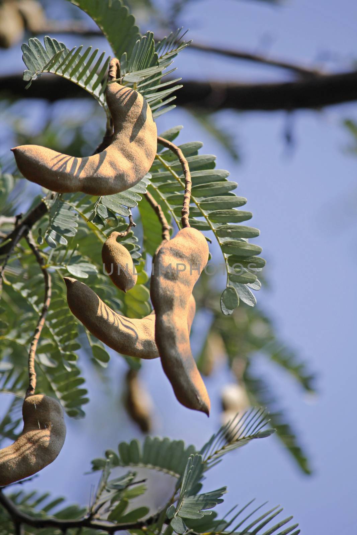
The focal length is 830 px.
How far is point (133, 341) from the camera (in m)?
0.512
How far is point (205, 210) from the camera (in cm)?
59.8
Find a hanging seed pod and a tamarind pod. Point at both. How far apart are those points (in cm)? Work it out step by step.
Hanging seed pod: at (105, 162), depth ≈ 48.5 cm
Tamarind pod: at (174, 311), depth ≈ 46.2 cm
Offset in the image plane ≈ 9.4 cm
Depth offset = 48.5 − 46.2 = 2.3 cm
Distance = √(offset in the image plane² + depth offset²) = √(9.4² + 2.3²) = 9.7 cm
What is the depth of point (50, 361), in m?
0.685
